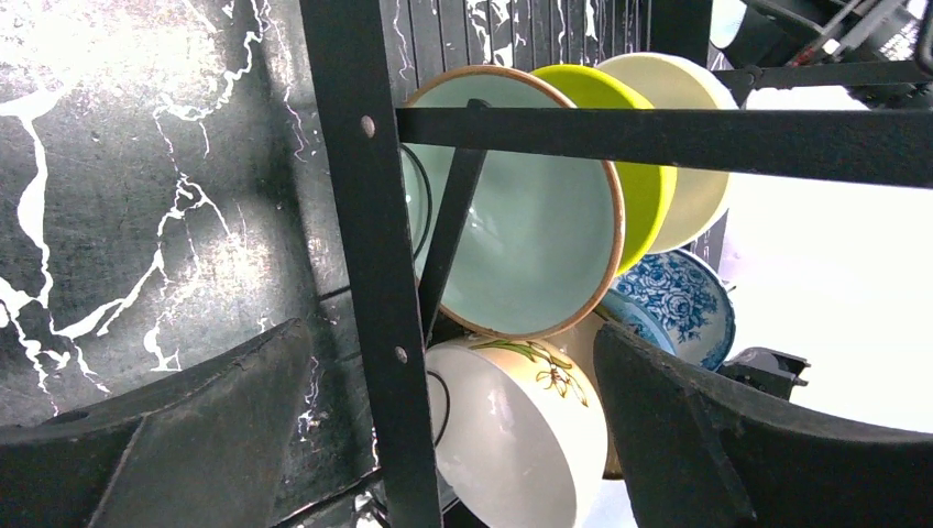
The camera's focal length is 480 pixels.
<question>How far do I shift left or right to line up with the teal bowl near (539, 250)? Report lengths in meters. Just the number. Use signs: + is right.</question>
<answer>0.039</answer>
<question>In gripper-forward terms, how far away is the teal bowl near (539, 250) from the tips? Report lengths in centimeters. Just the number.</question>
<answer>6.1</answer>
